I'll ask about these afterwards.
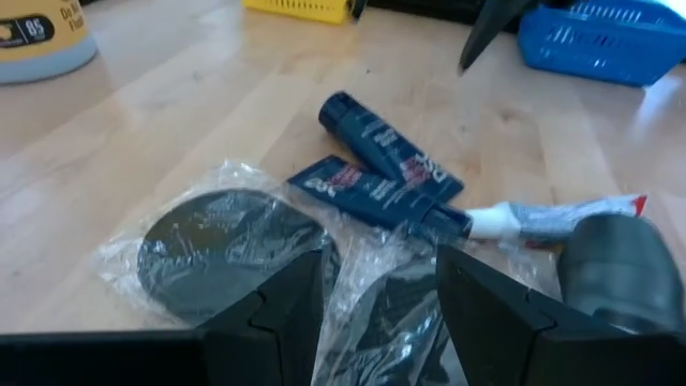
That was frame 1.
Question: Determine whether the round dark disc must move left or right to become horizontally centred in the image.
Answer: right

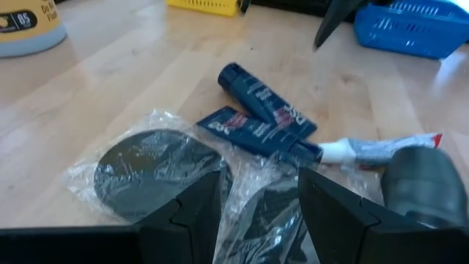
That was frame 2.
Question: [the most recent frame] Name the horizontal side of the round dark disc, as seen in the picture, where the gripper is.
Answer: right

